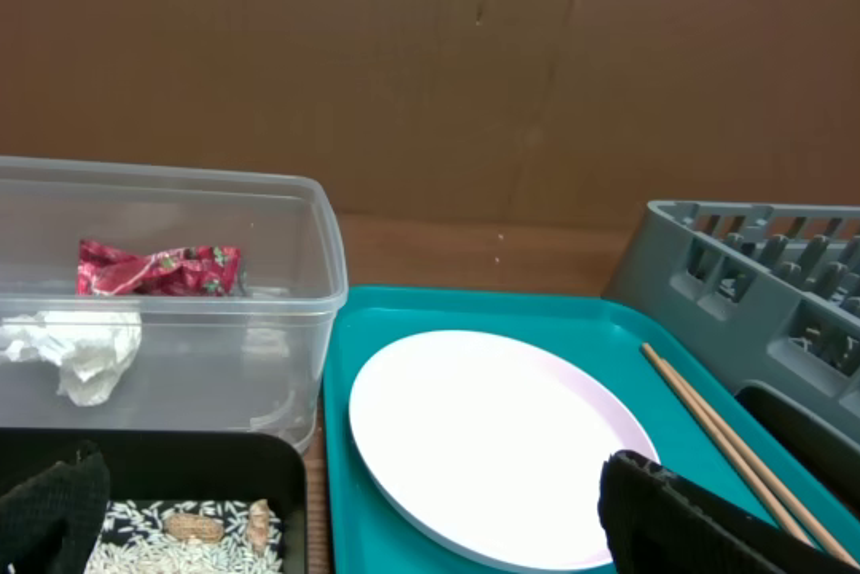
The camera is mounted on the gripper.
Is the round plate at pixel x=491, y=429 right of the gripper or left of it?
right

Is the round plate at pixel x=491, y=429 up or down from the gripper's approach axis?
down

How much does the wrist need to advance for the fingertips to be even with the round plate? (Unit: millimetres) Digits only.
188

